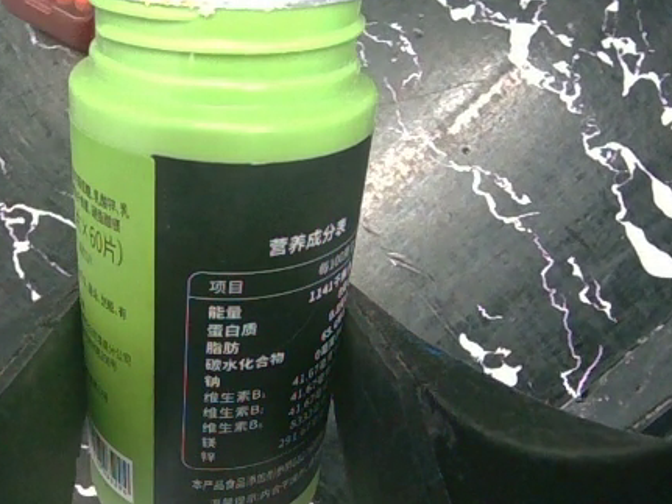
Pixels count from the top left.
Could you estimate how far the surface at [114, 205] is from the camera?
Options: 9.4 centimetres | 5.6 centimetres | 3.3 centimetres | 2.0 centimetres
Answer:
9.4 centimetres
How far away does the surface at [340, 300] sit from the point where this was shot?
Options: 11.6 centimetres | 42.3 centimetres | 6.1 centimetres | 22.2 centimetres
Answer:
11.6 centimetres
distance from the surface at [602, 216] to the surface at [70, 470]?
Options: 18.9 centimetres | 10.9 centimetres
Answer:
18.9 centimetres
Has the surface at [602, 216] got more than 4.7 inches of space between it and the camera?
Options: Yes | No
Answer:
Yes
